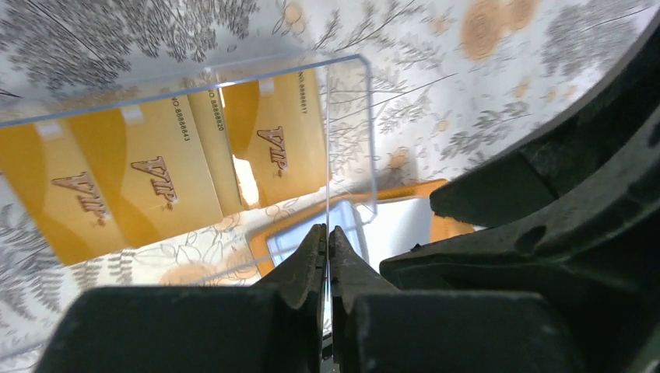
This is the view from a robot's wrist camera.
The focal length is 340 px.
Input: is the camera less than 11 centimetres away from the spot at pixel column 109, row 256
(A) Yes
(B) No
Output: B
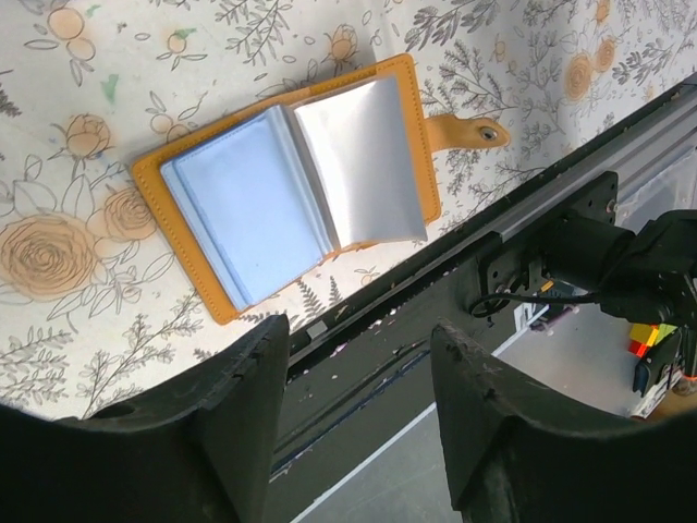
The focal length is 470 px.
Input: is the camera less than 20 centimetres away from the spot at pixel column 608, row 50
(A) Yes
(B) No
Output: B
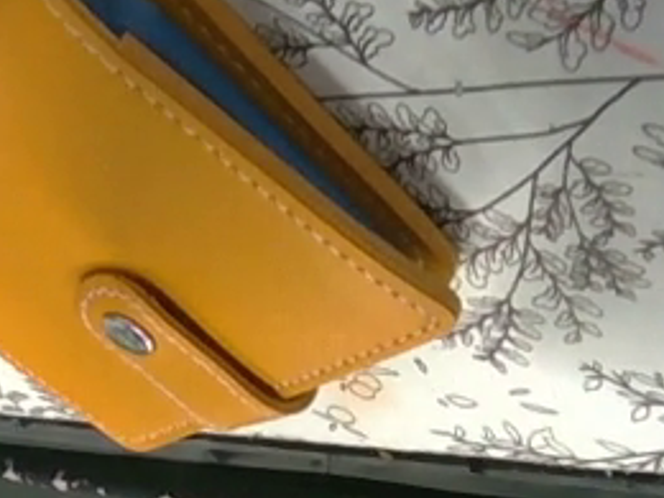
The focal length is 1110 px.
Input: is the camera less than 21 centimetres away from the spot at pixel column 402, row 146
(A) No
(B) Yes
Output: B
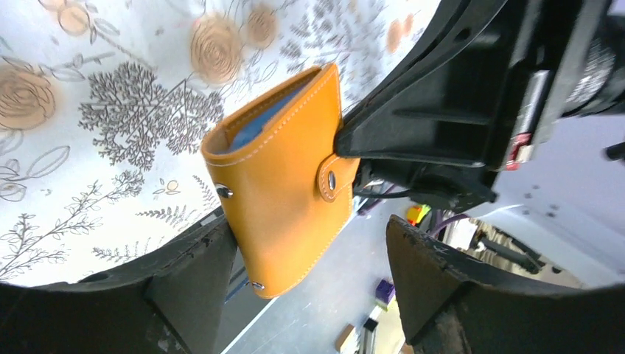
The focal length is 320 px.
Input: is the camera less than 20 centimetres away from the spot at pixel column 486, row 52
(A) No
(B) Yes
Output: B
